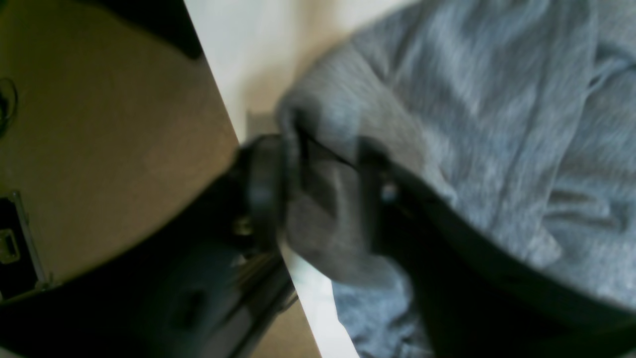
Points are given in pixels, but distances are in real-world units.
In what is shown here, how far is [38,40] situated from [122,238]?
3.220 ft

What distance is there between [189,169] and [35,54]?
950mm

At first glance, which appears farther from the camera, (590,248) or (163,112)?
(163,112)

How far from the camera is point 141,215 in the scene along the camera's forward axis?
113.5 centimetres

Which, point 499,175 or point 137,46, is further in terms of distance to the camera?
point 137,46

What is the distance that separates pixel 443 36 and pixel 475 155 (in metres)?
0.066

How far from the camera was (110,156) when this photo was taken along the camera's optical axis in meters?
1.153

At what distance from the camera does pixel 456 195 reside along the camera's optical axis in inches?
6.10

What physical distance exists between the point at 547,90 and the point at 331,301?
0.606 feet

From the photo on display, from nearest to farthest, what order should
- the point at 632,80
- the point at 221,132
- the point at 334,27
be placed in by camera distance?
the point at 632,80 < the point at 334,27 < the point at 221,132

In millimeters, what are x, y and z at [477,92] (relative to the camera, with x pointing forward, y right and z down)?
(146, 85, -47)

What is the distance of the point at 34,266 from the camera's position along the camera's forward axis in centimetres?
131.4

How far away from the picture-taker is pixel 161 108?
1083mm

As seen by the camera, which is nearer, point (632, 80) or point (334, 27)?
point (632, 80)

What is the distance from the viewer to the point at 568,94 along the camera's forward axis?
13.7 cm

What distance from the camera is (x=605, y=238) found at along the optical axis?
141 mm

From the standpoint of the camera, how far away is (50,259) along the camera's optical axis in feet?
4.226

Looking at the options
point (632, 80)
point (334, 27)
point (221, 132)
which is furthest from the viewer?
point (221, 132)

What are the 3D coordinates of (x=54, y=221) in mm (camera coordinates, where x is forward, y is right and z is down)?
(1259, -1239, 195)

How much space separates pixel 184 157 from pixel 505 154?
1126 mm

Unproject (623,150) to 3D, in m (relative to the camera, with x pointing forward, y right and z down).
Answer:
(0.136, 0.155, -0.015)

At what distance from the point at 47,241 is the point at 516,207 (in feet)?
5.987

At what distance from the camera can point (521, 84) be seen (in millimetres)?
141
